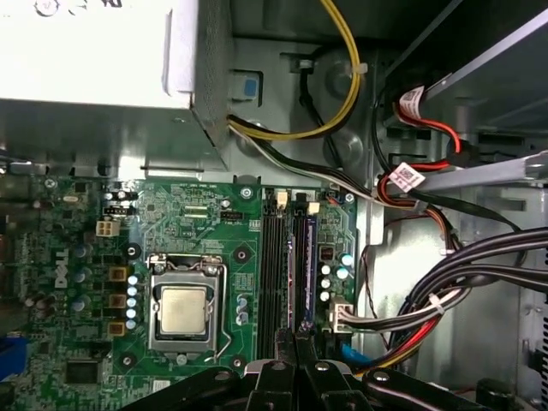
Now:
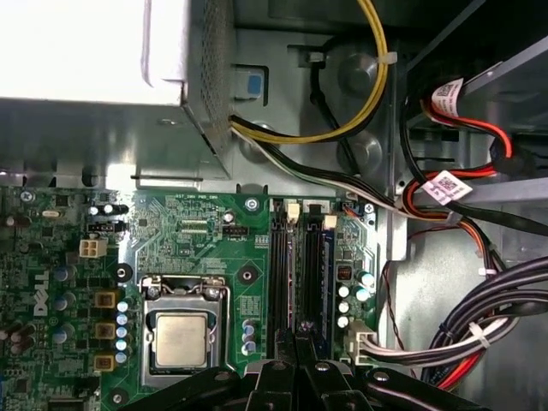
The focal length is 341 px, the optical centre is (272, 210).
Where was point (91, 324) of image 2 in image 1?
[104, 296]
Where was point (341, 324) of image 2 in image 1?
[323, 298]
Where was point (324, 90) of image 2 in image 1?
[312, 93]
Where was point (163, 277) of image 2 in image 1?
[168, 255]
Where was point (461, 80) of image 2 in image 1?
[422, 87]
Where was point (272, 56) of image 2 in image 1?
[267, 62]
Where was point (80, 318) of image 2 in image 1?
[95, 291]
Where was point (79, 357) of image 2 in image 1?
[94, 324]
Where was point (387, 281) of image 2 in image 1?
[365, 263]
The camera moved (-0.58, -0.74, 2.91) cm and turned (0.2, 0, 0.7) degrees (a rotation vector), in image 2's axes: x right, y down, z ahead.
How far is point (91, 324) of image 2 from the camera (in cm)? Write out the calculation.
In image 1: (104, 296)
Lens distortion: small
With the camera's turn undone = (104, 296) rotated by (-0.2, 0, -0.7) degrees = (105, 299)
Disparity in y = 299 - 324 = -25 px
Pixels from centre = 299 - 210 = 89 px
Depth = (focal length * move down - pixels from centre * move ahead) / disparity = (341 * (-0.74) - 89 * 2.91) / (-25) = (-252.34 - 258.99) / (-25) = -511.33 / (-25) = 20.5 cm
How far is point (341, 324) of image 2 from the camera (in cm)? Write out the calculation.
In image 1: (323, 298)
Lens distortion: small
With the camera's turn undone = (323, 298) rotated by (-0.2, 0, -0.7) degrees = (324, 299)
Disparity in y = 299 - 324 = -25 px
Pixels from centre = 299 - 210 = 89 px
Depth = (focal length * move down - pixels from centre * move ahead) / disparity = (341 * (-0.74) - 89 * 2.91) / (-25) = (-252.34 - 258.99) / (-25) = -511.33 / (-25) = 20.5 cm
